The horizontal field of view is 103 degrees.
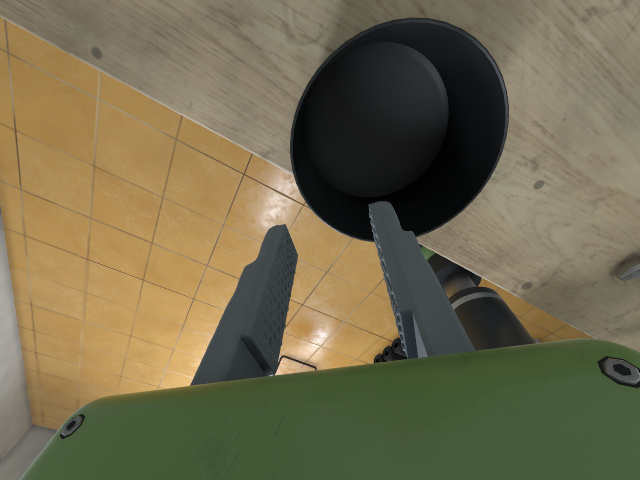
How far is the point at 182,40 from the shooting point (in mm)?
229

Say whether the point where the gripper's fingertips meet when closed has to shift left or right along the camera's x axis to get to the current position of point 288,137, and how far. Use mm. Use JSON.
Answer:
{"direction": "left", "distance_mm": 40}

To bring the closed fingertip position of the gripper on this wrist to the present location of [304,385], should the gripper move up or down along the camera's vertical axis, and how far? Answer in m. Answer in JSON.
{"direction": "down", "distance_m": 0.036}

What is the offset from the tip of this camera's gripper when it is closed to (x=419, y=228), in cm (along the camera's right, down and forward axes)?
(8.0, 0.0, 7.4)

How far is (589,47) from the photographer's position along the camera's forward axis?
0.732 ft

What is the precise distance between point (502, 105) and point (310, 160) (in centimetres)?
16.9

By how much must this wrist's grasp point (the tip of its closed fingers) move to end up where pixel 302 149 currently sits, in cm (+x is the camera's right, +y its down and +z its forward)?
(-2.3, -7.5, 9.6)

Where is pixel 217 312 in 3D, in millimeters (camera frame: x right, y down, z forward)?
(-656, 464, 1631)

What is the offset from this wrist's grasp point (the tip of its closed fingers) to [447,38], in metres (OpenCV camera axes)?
(0.074, -0.116, 0.014)

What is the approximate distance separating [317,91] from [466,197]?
0.17 m

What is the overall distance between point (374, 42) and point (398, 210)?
14.9 centimetres

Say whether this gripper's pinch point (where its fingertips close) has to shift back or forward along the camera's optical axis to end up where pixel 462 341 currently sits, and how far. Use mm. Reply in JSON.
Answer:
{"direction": "back", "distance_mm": 89}

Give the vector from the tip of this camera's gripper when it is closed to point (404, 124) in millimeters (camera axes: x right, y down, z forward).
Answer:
(79, -107, 113)

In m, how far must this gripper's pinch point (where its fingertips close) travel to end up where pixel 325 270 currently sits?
1.29

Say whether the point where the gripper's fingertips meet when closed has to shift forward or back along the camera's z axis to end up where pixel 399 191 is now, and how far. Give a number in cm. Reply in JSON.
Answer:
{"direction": "forward", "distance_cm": 14.3}

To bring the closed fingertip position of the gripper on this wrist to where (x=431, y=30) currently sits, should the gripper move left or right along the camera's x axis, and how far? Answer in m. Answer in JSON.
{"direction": "right", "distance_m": 0.062}

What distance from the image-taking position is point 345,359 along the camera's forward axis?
6.115ft

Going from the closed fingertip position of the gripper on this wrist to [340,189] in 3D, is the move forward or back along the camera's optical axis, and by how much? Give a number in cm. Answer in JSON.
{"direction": "forward", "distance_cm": 14.9}

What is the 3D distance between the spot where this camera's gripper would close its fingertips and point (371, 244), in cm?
120.1

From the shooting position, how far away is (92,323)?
5.667 feet
